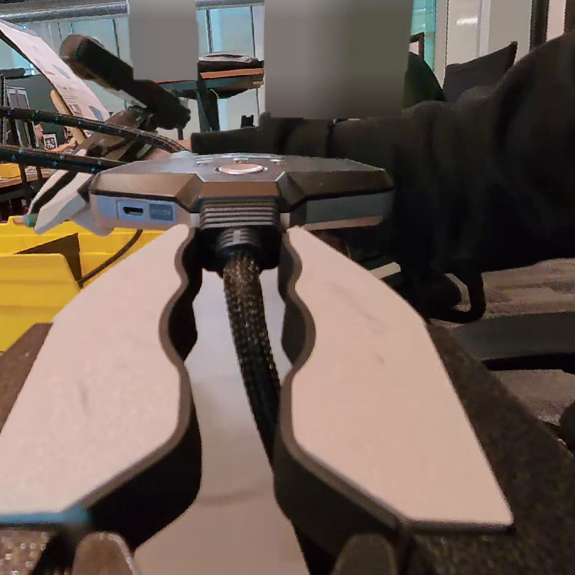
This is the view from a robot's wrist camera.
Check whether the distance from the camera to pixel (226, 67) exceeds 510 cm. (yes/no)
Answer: no
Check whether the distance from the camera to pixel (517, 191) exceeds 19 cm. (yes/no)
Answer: yes
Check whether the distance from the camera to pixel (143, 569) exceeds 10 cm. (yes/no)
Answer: yes
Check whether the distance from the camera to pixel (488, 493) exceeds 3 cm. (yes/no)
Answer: yes
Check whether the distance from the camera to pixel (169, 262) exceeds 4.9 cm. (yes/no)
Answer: yes
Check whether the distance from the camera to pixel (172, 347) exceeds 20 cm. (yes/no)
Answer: no
